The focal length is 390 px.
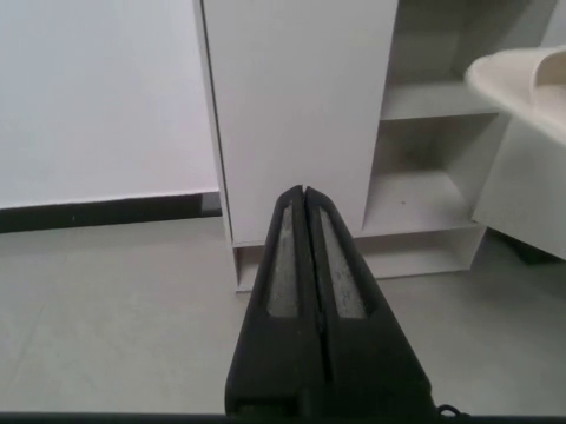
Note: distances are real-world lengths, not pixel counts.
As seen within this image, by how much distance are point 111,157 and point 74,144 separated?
2.74 inches

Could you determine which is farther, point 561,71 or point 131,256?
point 131,256

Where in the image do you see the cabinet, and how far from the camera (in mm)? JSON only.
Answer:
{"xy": [297, 106], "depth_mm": 496}

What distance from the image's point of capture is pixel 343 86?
0.488m

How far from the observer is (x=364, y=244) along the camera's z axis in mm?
794

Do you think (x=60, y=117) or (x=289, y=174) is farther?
(x=60, y=117)

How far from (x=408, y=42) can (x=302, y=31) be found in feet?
1.141

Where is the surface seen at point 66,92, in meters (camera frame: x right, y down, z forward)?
(-0.388, -0.214, 0.679)

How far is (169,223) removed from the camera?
84.8 cm

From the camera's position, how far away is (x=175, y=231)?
0.834 m

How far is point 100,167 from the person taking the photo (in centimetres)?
77.5

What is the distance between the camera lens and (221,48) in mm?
438

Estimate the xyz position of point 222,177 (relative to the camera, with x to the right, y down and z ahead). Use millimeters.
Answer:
(-86, -49, 542)

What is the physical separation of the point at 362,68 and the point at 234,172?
0.215 m

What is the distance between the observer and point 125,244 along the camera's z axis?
2.642ft

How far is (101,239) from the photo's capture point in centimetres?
81.4

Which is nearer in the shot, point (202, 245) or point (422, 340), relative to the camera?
point (422, 340)

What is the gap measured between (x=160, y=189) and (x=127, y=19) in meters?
0.333
